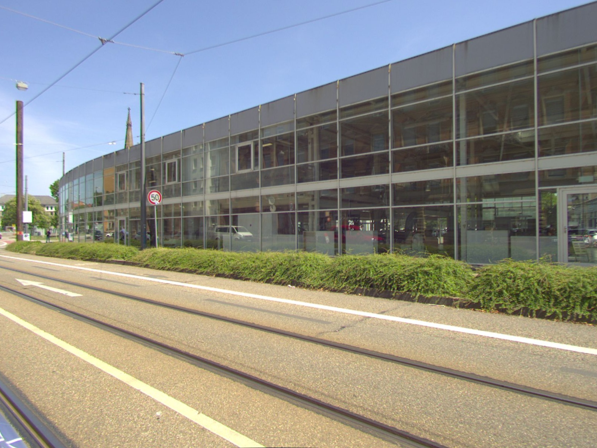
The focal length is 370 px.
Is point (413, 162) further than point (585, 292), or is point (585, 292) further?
point (413, 162)

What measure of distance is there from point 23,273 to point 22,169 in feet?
80.9

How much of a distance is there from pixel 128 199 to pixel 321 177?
50.5 feet

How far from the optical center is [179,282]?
1050 centimetres

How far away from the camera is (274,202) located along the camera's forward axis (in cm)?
1841

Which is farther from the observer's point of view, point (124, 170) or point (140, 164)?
point (124, 170)

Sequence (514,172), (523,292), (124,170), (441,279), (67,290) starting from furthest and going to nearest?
(124,170) > (514,172) > (67,290) > (441,279) > (523,292)

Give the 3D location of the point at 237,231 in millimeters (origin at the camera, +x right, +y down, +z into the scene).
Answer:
(-3513, 428, 21230)

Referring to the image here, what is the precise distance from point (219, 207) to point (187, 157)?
341 cm

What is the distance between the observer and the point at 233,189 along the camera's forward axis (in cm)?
1890

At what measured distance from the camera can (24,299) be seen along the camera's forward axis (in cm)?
791

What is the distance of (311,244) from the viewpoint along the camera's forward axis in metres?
16.1

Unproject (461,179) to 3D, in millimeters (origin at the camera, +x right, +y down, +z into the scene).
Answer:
(5480, -1466, 12845)

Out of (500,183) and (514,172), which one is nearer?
(514,172)

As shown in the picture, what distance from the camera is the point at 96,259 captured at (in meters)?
17.4

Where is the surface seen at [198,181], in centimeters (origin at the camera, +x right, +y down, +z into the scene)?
(-558, -230, 2048)

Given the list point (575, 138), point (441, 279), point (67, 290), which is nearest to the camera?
point (441, 279)

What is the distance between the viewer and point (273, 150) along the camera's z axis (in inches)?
868

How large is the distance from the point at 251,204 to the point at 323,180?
532cm

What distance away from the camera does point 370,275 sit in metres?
8.50

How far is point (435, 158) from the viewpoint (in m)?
27.4

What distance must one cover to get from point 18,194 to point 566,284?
38.4 meters

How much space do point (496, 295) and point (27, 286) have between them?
11.4 meters
